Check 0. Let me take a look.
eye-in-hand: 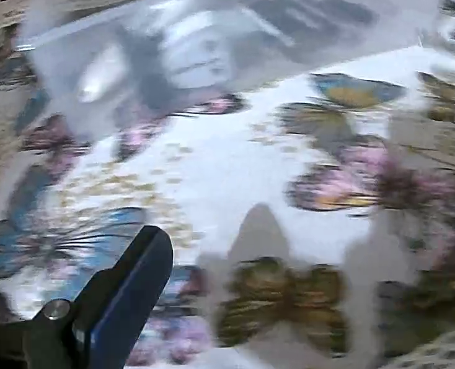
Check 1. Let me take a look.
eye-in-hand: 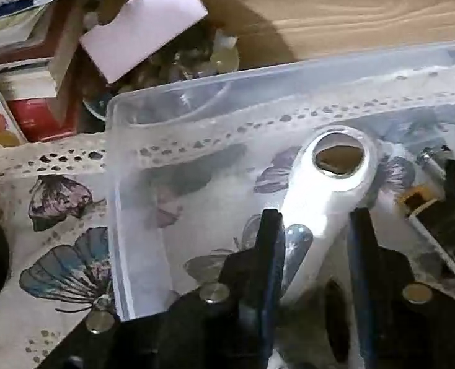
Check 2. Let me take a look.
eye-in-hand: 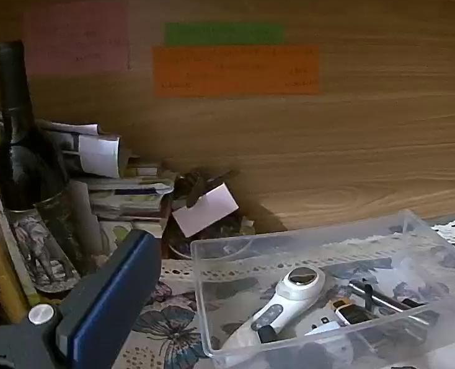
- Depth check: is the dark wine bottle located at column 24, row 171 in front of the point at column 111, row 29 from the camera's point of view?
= Yes
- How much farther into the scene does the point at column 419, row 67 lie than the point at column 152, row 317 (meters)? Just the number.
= 0.074
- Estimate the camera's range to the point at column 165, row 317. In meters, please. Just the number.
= 0.382
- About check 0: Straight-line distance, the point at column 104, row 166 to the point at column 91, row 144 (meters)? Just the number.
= 0.022
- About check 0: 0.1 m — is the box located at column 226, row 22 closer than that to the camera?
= No
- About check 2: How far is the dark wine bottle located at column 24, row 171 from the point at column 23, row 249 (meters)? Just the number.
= 0.072
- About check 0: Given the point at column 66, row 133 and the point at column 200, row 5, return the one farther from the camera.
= point at column 66, row 133
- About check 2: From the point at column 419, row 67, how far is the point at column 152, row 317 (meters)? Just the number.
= 0.461
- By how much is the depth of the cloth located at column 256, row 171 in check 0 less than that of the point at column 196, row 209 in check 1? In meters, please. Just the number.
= 0.032
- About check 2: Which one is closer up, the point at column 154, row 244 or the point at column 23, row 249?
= point at column 154, row 244
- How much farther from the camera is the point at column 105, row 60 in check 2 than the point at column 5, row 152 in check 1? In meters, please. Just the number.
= 0.243
